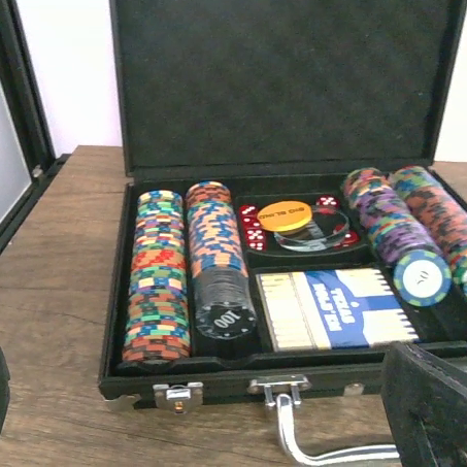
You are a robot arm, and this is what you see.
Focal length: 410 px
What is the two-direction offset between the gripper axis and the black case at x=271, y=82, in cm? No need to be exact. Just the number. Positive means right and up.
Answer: 7, 3
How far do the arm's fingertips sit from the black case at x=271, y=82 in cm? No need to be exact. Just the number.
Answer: 31
